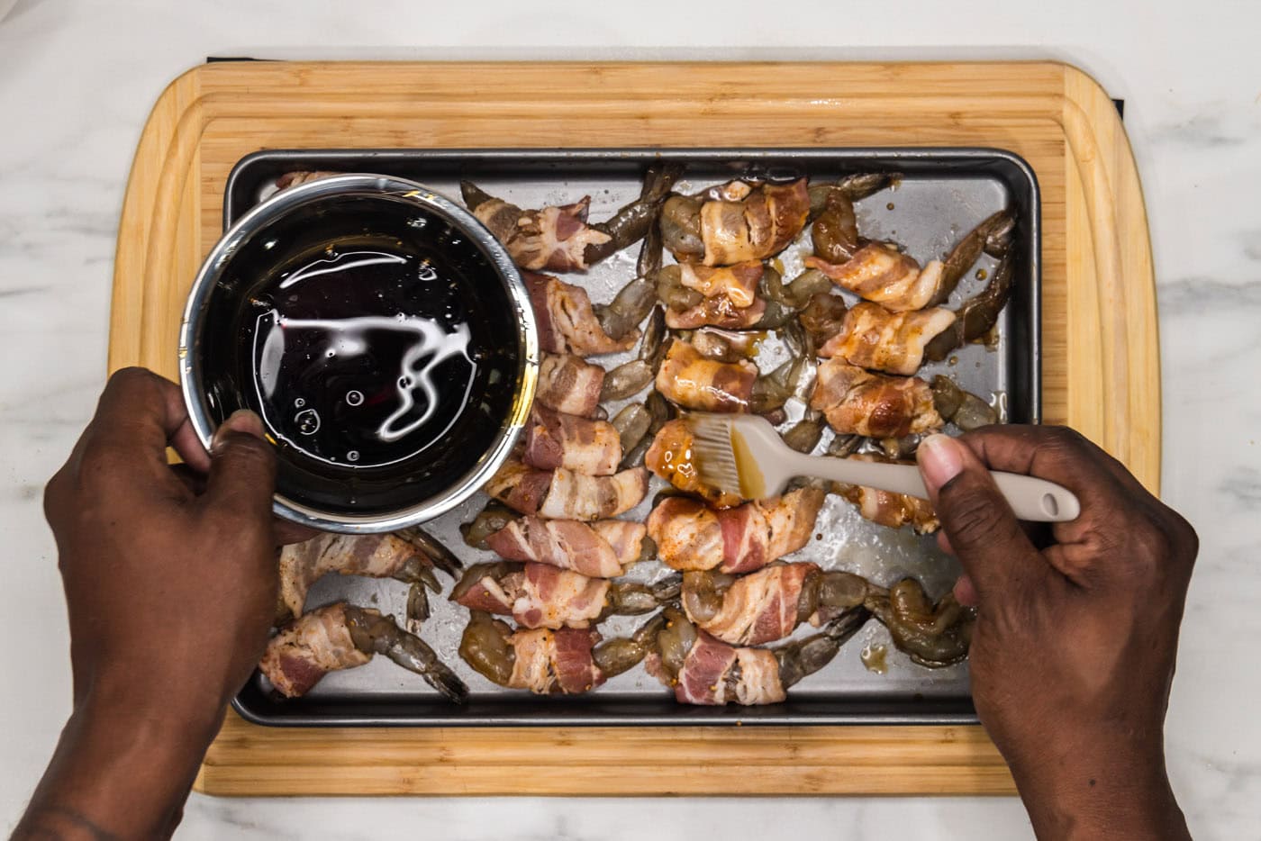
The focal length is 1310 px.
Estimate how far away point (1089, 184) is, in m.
0.624
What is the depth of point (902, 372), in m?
0.618
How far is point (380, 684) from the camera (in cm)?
62.3
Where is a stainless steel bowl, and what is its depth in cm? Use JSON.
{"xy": [350, 482], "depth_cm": 56.3}
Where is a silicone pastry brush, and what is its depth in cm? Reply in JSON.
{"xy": [775, 462], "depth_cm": 59.6}
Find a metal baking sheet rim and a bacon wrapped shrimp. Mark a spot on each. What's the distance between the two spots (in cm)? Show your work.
Metal baking sheet rim: at (595, 701), depth ≈ 61.6 cm
Bacon wrapped shrimp: at (555, 594), depth ≈ 61.5 cm
Difference across the image ≈ 5.4 cm
Depth difference = 61.6 - 61.5 = 0.1 cm
Straight-line distance = √(difference across the image² + depth difference²) = √(5.4² + 0.1²) = 5.4 cm
